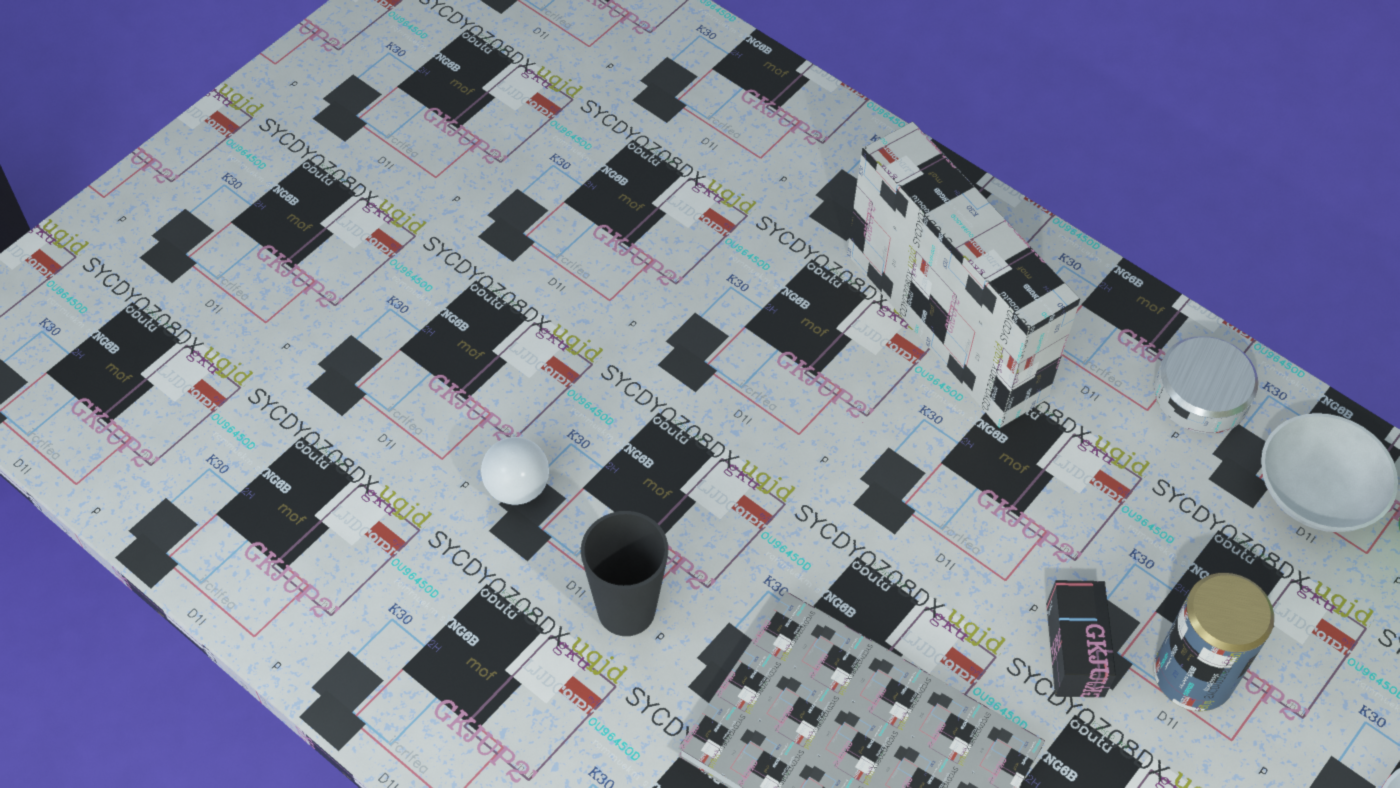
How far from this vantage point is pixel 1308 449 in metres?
1.64

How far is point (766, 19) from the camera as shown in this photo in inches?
107.58

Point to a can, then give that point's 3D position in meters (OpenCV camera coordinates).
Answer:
(1213, 641), at (0.385, 0.186, 1.417)

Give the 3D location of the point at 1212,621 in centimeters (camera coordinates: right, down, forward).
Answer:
(38.6, 17.1, 142.4)

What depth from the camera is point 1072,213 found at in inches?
100.56

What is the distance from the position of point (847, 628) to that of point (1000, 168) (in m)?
1.21

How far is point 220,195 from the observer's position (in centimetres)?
177.5

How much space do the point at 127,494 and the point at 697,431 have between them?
48.8 cm

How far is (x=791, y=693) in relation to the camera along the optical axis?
1.50m

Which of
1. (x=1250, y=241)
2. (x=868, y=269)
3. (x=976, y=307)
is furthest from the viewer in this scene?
(x=1250, y=241)

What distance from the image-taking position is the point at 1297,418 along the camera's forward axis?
1.63 m

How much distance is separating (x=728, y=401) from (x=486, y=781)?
400 mm

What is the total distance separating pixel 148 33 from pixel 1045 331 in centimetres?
163.5

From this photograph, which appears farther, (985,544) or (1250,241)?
(1250,241)

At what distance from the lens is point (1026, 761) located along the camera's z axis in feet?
4.83

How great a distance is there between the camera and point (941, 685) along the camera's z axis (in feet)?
4.94

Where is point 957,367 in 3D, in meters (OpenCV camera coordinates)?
(0.227, -0.023, 1.668)

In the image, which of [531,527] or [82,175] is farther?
[82,175]
